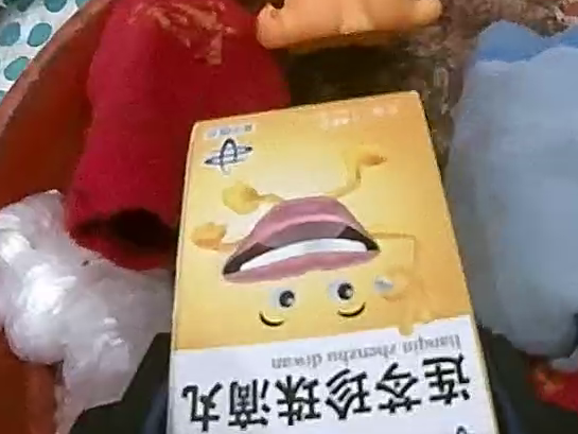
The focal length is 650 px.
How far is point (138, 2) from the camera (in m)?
0.18
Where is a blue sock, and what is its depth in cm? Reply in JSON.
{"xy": [572, 137], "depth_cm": 13.8}
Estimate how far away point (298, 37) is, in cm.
19.0
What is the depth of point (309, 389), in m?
0.10
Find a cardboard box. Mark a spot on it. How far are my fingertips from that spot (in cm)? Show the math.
Where the fingertips would meet: pixel (327, 342), depth ≈ 13.1 cm
Cardboard box: pixel (330, 401), depth ≈ 9.8 cm
Ahead = object depth - fingertip depth = 9.8 - 13.1 = -3.3 cm
Right of the fingertips ≈ 0.1 cm
Down from the fingertips ≈ 0.1 cm
Total distance = √(ahead² + right² + down²) = √((-3.3)² + 0.1² + 0.1²) = 3.3 cm
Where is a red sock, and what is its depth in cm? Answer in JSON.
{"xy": [177, 56], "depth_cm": 16.7}
